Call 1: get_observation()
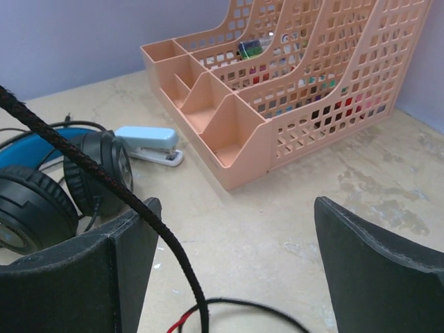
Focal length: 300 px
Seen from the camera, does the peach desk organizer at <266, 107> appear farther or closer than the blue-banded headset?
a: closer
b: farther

b: farther

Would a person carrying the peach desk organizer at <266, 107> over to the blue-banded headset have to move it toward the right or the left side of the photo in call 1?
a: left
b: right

a: left

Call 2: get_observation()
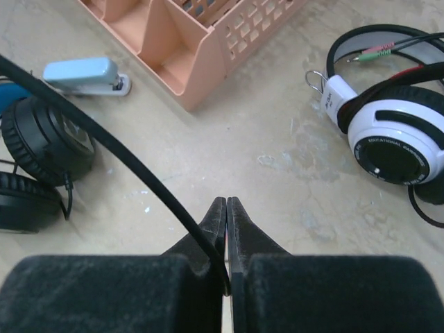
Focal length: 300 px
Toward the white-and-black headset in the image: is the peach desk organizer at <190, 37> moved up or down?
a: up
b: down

b: down

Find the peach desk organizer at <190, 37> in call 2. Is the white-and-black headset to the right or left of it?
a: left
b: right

b: right

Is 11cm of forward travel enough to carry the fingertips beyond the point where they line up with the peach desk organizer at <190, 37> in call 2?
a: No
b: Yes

a: No

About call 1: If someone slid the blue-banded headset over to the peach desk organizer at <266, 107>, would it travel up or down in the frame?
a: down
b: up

b: up

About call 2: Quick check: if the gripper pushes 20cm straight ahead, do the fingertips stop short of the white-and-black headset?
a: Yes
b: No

b: No

